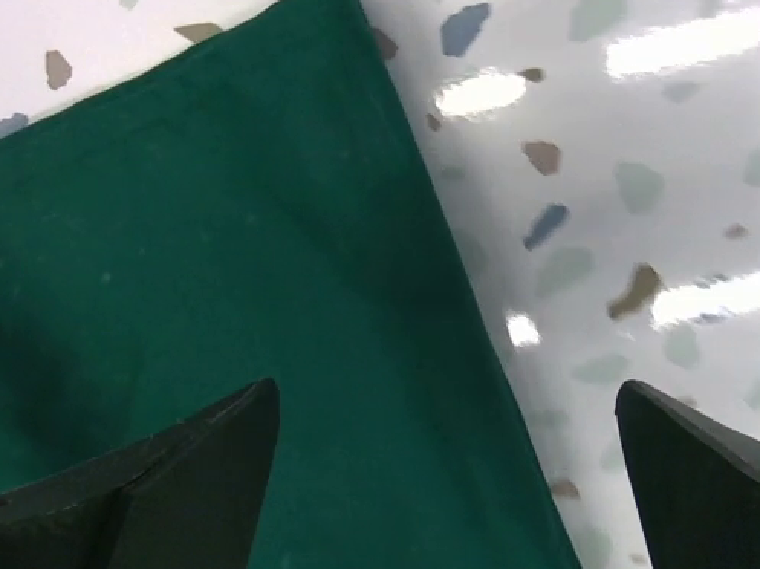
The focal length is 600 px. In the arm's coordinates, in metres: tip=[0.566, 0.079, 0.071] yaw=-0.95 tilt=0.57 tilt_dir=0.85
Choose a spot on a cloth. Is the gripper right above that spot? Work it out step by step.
Cloth: pixel (224, 222)
Where the gripper would land: (467, 333)
Offset right in the image ~ -0.077 m
Offset up in the image ~ 0.033 m
Image right, in the arm's axes = (cos(yaw), sin(yaw)) = (cos(-0.95), sin(-0.95)) = (0.582, -0.813)
Image up, in the arm's axes = (-sin(yaw), cos(yaw)) = (0.813, 0.582)
Move = offset right * image right + offset up * image up = -0.077 * (0.582, -0.813) + 0.033 * (0.813, 0.582) = (-0.018, 0.082) m
Target = tip + move = (0.566, 0.079) + (-0.018, 0.082) = (0.548, 0.161) m
Distance to move = sqrt((-0.018)**2 + 0.082**2) = 0.084 m
Lined up (within 0.02 m)? 0.084 >= 0.02, so no
